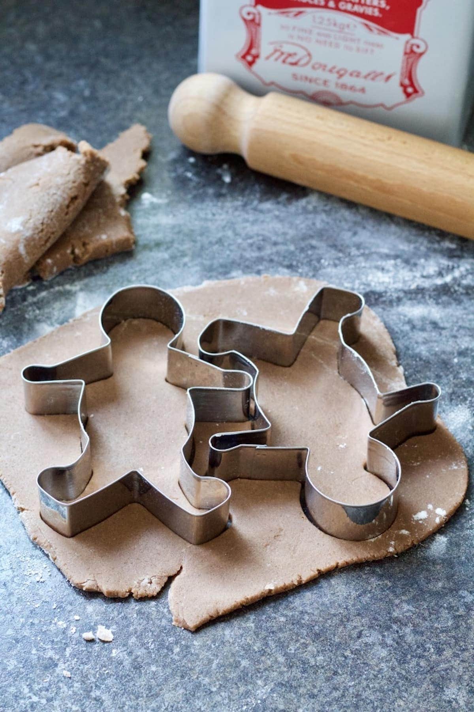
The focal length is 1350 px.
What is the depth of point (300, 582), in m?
0.588
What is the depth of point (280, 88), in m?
0.779
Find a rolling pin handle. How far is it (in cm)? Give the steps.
Pixel: (211, 114)
Edge pixels: (171, 97), (246, 130)
Apparent span = √((246 - 171)² + (130 - 97)²) = 82 px
True span ≈ 4.6 cm
Depth = focal length · true span / apparent span = 1350 · 4.6 / 82 = 75.7 cm
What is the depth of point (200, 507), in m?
0.606
